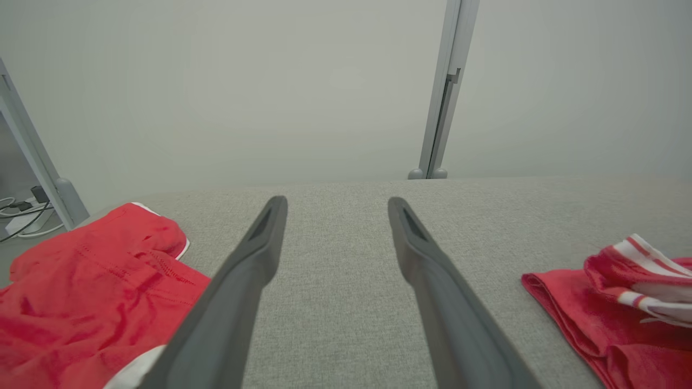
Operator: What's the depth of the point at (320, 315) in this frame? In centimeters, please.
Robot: 21.6 cm
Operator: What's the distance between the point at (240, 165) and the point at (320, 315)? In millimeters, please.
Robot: 564 mm
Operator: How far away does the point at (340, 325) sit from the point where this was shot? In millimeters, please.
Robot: 208 mm
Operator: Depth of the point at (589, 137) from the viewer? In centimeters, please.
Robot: 70.9 cm
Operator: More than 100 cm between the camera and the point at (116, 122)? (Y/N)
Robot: N
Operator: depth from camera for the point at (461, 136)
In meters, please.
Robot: 0.696 m
